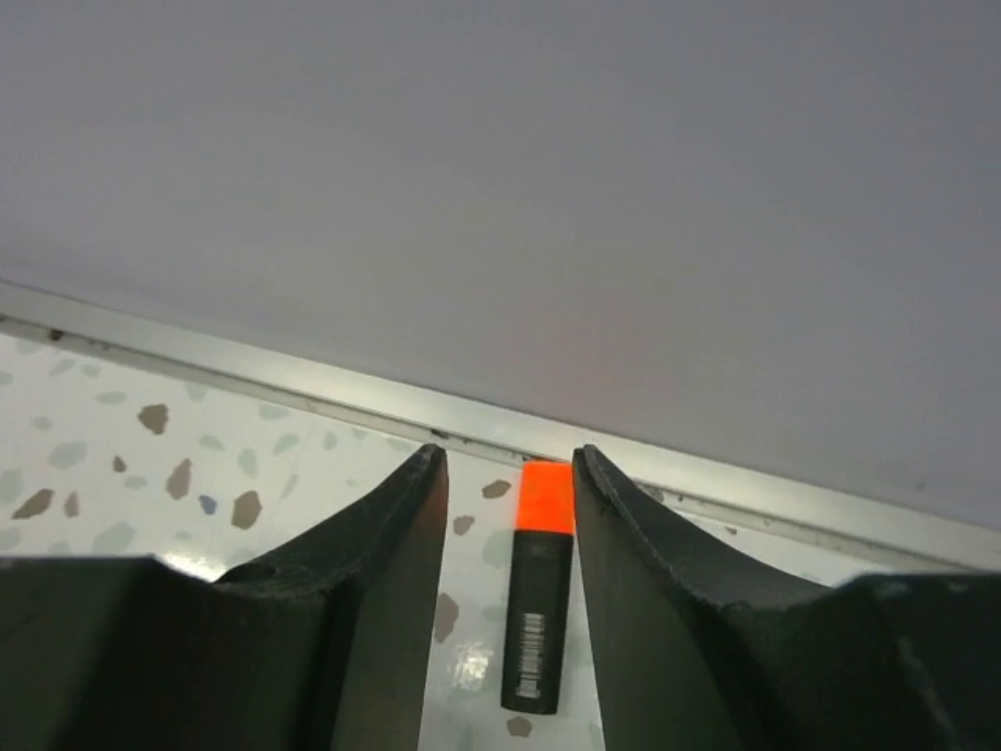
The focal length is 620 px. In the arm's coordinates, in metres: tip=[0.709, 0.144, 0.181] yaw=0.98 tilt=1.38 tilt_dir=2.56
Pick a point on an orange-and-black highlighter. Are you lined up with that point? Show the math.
Orange-and-black highlighter: at (543, 528)
Where the gripper would land if lowered vertically: (525, 575)
Gap right in the picture ≈ 0.008 m
Gap up in the picture ≈ 0.021 m
Picture right, in the arm's axes = (cos(yaw), sin(yaw)) = (cos(0.98), sin(0.98)) = (0.557, 0.830)
Picture up, in the arm's axes = (-sin(yaw), cos(yaw)) = (-0.830, 0.557)
Move = gap right * picture right + gap up * picture up = 0.008 * (0.557, 0.830) + 0.021 * (-0.830, 0.557) = (-0.013, 0.018) m
Target = tip + move = (0.709, 0.144) + (-0.013, 0.018) = (0.696, 0.162) m
Length of the move = sqrt((-0.013)^2 + 0.018^2) = 0.022 m
Lined up (within 0.02 m)? 0.022 >= 0.02, so no
